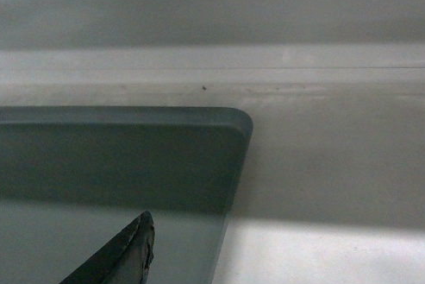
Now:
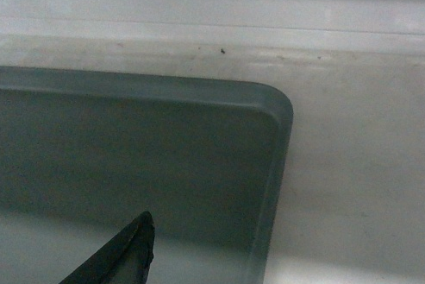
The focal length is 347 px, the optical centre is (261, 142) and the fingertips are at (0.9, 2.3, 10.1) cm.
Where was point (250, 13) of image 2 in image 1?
[225, 59]
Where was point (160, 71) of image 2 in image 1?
[155, 104]
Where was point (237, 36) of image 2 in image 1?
[215, 76]
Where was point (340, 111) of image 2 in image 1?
[289, 125]
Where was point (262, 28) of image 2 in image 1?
[235, 69]
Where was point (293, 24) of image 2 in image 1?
[259, 65]
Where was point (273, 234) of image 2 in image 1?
[234, 204]
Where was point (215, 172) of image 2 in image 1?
[192, 169]
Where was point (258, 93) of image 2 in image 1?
[228, 115]
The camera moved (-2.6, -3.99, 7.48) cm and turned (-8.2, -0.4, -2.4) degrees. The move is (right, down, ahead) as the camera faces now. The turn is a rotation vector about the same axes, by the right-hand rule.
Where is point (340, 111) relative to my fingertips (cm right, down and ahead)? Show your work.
Match in image 1: (289, 125)
Lens distortion: small
Corrected for the turn = (289, 125) rotated by (8.2, 0.4, 2.4) degrees = (294, 76)
Parallax in x = 294 - 340 = -46 px
Pixels from centre = 294 - 261 = 33 px
Depth = (focal length * move right - pixels from centre * move ahead) / parallax = (347 * (-2.6) - 33 * 7.48) / (-46) = (-902.2 - 246.84) / (-46) = -1149.04 / (-46) = 25.0 cm
Right of the camera = (x - centre x) * depth / focal length = (340 - 261) * 25.0 / 347 = 5.7 cm
Down from the camera = (y - centre y) * depth / focal length = (111 - 142) * 25.0 / 347 = -2.2 cm
From the fingertips = (right, down, depth) - fingertips = (5.7, -2.2, 25.0) - (0.9, 2.3, 10.1) = (4.8, -4.5, 14.9) cm
Between the fingers? no
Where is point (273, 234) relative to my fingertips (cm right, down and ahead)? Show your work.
Match in image 1: (234, 204)
Lens distortion: small
Corrected for the turn = (234, 204) rotated by (8.2, 0.4, 2.4) degrees = (235, 153)
Parallax in y = 153 - 234 = -81 px
Pixels from centre = 153 - 142 = 11 px
Depth = (focal length * move down - pixels from centre * move ahead) / parallax = (347 * (-3.99) - 11 * 7.48) / (-81) = (-1384.53 - 82.28) / (-81) = -1466.81 / (-81) = 18.1 cm
Right of the camera = (x - centre x) * depth / focal length = (273 - 261) * 18.1 / 347 = 0.6 cm
Down from the camera = (y - centre y) * depth / focal length = (234 - 142) * 18.1 / 347 = 4.8 cm
From the fingertips = (right, down, depth) - fingertips = (0.6, 4.8, 18.1) - (0.9, 2.3, 10.1) = (-0.3, 2.5, 8.0) cm
Between the fingers? no
